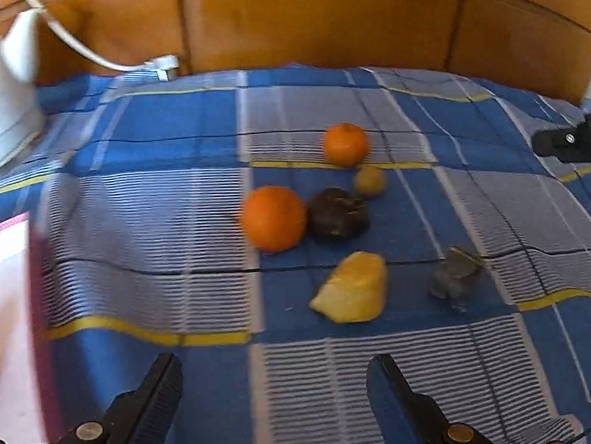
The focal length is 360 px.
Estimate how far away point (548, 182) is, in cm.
30.5
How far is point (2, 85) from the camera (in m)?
0.252
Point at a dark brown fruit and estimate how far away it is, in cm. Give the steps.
Pixel: (337, 213)
Endpoints: (307, 215), (367, 212)
Span in pixels = sqrt((367 - 307)**2 + (215 - 212)**2) = 60 px
Real span ~ 4.0 cm
Distance = focal length * real span / span in pixels = 360 * 4.0 / 60 = 24.0 cm
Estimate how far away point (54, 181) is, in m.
0.266
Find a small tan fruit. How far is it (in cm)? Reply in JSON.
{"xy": [369, 181], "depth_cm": 26.7}
